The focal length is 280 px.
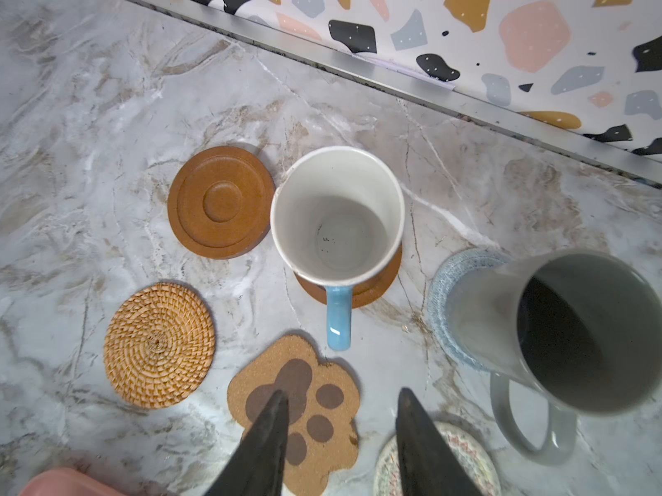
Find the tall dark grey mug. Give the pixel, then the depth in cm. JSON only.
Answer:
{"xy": [587, 331], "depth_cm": 17.0}

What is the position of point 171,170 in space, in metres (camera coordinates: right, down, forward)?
(-0.170, -0.078, 0.305)

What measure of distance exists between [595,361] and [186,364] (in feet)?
1.025

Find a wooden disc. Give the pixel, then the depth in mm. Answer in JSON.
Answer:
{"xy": [382, 283], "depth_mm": 259}

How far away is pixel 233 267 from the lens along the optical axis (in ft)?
0.929

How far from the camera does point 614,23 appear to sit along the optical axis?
0.204 metres

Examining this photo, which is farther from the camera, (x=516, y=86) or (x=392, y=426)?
(x=516, y=86)

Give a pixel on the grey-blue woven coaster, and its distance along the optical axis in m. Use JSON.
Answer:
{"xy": [442, 292], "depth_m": 0.257}

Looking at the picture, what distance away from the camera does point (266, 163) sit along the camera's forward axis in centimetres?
29.8

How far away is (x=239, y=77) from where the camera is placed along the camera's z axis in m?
0.317

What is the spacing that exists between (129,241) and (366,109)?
0.917 feet

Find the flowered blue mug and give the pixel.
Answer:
[338, 215]

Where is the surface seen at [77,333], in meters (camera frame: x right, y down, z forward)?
(-0.248, 0.078, 0.286)

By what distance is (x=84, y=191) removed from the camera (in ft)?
1.014

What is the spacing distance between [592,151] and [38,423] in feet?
1.992

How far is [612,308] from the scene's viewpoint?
153mm

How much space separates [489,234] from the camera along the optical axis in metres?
0.267

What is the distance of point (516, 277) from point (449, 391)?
14.3 centimetres

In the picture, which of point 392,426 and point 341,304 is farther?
point 392,426

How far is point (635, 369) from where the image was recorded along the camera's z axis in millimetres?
139

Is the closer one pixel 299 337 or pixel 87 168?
pixel 299 337
